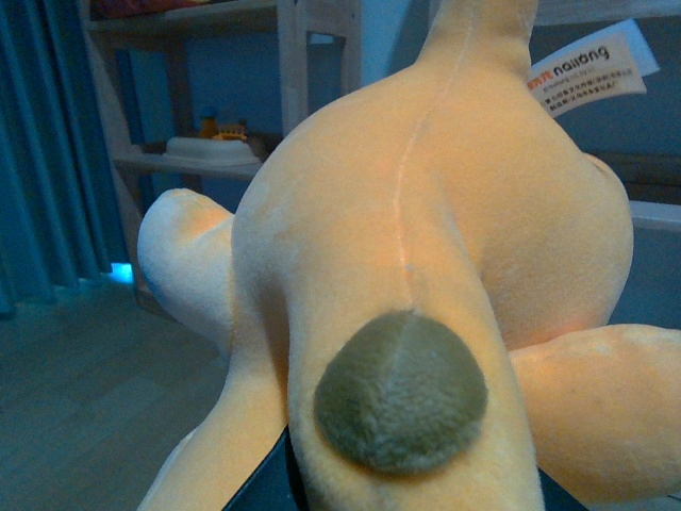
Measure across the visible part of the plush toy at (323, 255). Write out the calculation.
True span: about 14.6 cm
Endpoints: (149, 255), (631, 255)
Span in pixels = 631 - 149 = 482 px
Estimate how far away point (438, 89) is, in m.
0.117
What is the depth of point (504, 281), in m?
0.101
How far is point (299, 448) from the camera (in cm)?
6.5
